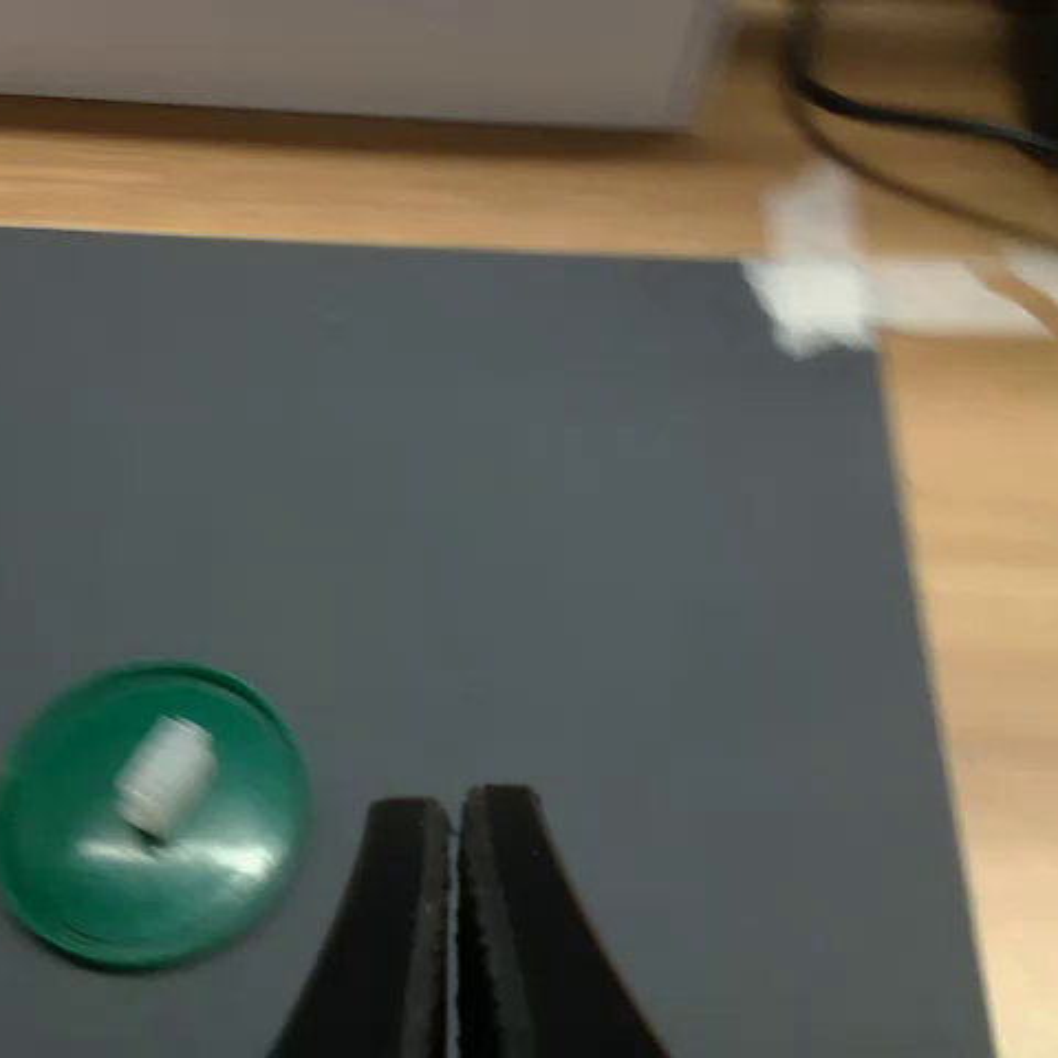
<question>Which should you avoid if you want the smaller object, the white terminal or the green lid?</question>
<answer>The green lid.</answer>
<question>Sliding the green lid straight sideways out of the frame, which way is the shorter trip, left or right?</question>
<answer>Left.</answer>
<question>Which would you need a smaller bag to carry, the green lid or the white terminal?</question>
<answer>The white terminal.</answer>
